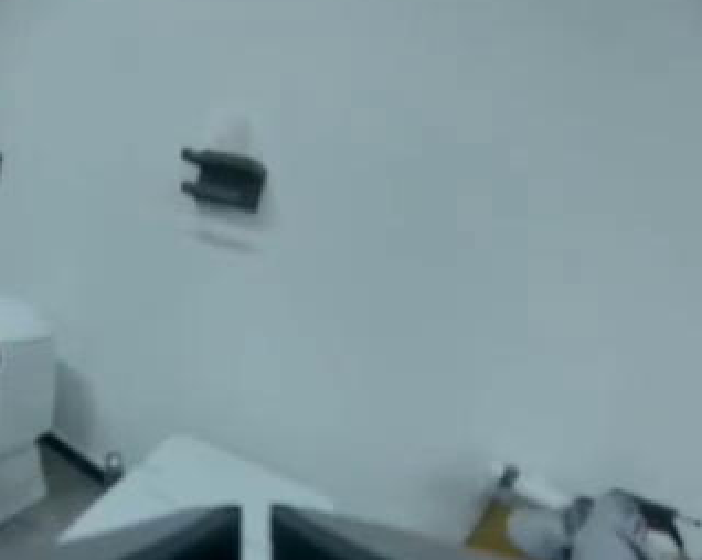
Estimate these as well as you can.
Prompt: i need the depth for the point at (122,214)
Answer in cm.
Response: 77.5 cm.

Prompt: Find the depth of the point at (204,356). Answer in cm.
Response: 75.4 cm.

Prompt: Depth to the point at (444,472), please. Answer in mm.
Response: 694 mm.

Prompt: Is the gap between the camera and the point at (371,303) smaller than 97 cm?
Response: Yes.

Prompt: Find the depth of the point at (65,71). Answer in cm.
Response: 79.4 cm.

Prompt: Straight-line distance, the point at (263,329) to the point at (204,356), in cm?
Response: 18.1 cm.

